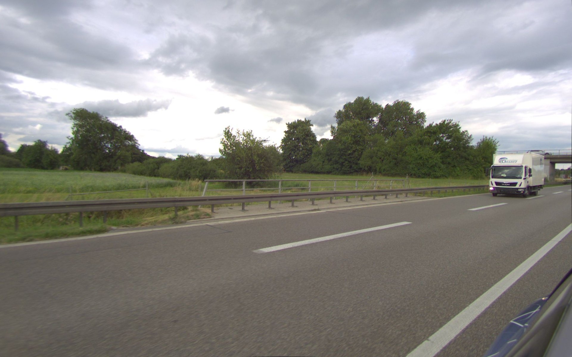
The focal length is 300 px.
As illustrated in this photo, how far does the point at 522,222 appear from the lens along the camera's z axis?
9.63m

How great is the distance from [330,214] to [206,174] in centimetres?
4597

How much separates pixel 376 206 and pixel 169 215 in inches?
367

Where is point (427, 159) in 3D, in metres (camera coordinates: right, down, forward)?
(34.98, -3.67, 70.96)

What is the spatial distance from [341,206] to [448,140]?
70.1m

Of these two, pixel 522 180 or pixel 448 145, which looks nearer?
pixel 522 180

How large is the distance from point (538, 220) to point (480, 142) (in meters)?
76.2

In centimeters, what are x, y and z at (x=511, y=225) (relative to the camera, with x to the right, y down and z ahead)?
(694, 147, 897)

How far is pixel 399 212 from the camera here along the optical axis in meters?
12.0

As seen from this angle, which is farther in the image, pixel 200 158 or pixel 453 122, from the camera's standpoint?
pixel 453 122

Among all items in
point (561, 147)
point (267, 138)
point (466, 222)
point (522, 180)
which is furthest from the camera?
point (561, 147)

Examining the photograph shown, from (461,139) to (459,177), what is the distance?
9.66 metres

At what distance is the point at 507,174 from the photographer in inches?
899

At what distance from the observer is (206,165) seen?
180ft

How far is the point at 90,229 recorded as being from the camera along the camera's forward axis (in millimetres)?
7530

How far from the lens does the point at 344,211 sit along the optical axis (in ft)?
40.4

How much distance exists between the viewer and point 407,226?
28.4 feet

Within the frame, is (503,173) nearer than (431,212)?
No

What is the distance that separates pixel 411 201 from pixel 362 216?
812cm

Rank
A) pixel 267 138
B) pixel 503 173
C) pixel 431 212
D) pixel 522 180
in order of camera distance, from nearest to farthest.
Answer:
pixel 431 212
pixel 522 180
pixel 503 173
pixel 267 138

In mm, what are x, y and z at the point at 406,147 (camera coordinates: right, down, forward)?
(32334, -6901, 76866)

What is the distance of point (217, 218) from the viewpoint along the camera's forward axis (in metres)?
9.94

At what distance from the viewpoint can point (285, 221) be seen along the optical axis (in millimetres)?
9460
